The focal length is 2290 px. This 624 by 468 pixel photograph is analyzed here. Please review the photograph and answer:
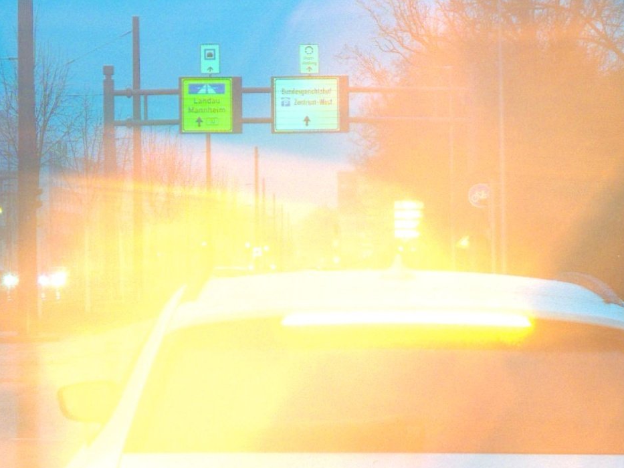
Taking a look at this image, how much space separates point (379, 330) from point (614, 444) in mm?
598

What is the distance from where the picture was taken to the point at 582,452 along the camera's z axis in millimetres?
4879

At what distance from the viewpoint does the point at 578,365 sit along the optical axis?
4842mm

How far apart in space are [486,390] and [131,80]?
213ft

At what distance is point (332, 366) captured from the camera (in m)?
4.93

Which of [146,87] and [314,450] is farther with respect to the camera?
[146,87]

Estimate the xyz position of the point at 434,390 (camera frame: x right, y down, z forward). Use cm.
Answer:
(26, 33, 492)

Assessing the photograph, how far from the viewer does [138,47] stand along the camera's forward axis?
227 feet

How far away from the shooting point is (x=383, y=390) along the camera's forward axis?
4.92 m

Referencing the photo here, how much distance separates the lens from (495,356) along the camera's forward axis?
4.90m

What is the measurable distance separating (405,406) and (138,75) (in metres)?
64.8

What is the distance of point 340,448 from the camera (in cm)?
492

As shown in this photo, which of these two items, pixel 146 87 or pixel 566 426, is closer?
pixel 566 426

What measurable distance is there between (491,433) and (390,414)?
8.7 inches

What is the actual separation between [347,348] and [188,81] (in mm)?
64742

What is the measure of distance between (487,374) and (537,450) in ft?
0.64

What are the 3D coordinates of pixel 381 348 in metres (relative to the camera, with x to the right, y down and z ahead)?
(0.15, 0.25, 4.93)

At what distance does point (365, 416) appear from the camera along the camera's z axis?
492 cm

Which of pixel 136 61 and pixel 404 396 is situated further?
pixel 136 61

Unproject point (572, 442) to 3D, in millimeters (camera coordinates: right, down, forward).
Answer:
(560, 446, 4912)

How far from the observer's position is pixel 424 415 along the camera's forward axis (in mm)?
4894
